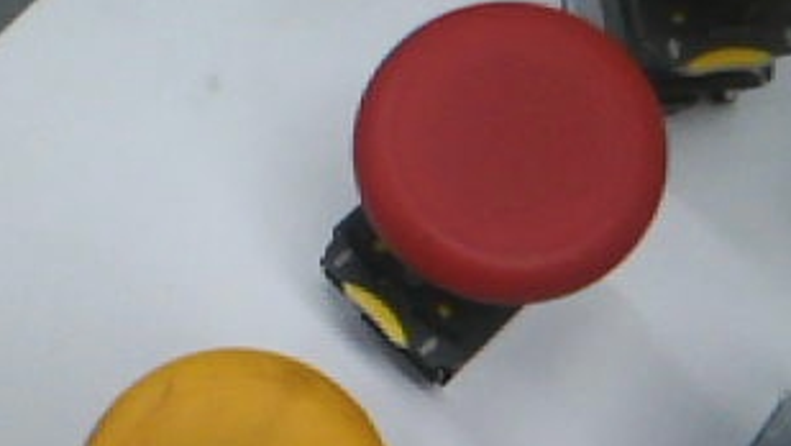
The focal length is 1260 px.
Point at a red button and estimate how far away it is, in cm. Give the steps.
Pixel: (510, 134)
Edge pixels: (354, 153), (664, 153)
Apparent size = 664 - 354 = 310 px
Physical size ≈ 3.7 cm
Depth = focal length × physical size / apparent size = 1260 × 3.7 / 310 = 15.0 cm
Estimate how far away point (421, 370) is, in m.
0.205
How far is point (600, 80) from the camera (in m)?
0.153
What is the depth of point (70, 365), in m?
0.220
